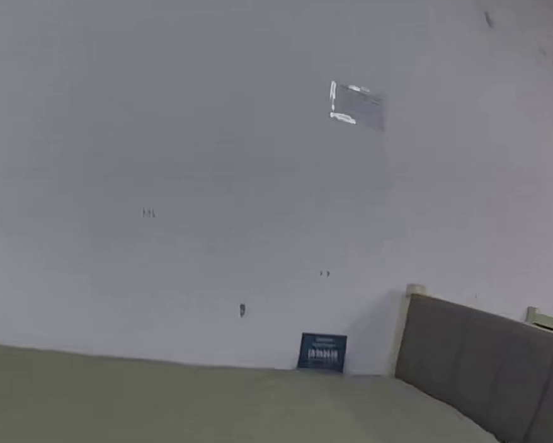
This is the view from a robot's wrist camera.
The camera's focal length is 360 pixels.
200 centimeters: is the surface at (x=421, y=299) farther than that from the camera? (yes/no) no
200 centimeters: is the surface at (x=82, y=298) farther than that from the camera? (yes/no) no
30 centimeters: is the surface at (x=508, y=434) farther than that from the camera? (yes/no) yes
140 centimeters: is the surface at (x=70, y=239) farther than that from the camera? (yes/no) no
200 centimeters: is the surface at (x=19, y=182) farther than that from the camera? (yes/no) no
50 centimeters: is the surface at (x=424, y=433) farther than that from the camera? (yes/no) yes
